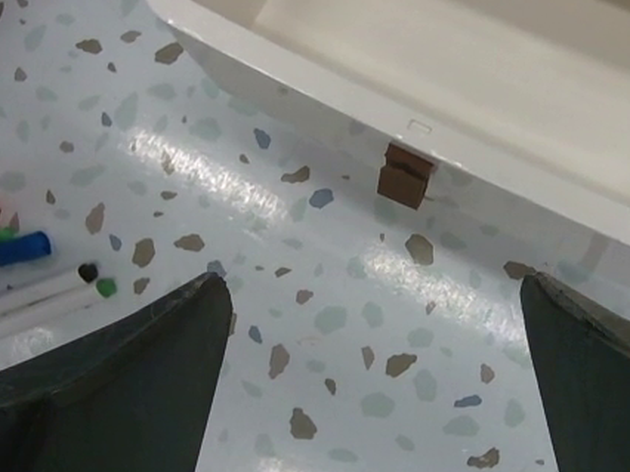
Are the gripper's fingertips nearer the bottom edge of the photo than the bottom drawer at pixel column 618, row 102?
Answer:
Yes.
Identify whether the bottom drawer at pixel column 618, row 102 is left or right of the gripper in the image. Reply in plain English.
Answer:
In the photo, the bottom drawer at pixel column 618, row 102 is found to the right of the gripper.
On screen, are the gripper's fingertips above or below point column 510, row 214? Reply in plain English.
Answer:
In the image, the gripper's fingertips are below point column 510, row 214.
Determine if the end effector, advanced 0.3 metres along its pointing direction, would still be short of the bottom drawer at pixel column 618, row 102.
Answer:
No.
